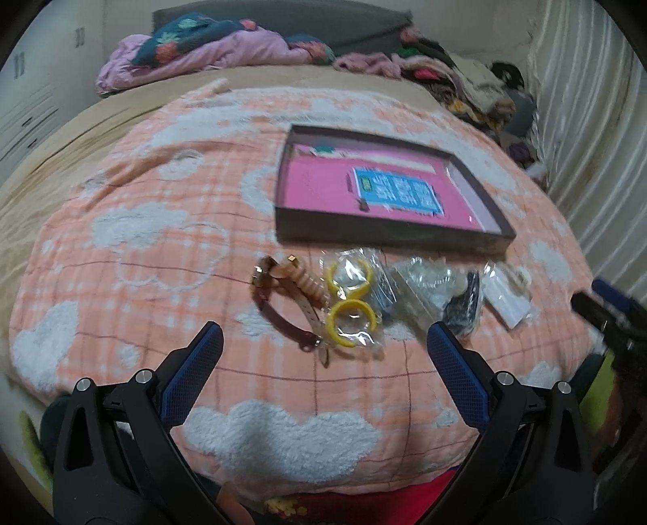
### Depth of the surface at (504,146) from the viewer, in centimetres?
118.3

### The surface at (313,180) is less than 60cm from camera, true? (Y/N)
Y

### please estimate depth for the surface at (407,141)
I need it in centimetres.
39.1

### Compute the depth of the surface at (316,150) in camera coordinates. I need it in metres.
0.381

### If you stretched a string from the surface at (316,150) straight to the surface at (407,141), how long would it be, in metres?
0.162

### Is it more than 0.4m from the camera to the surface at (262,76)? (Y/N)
Y

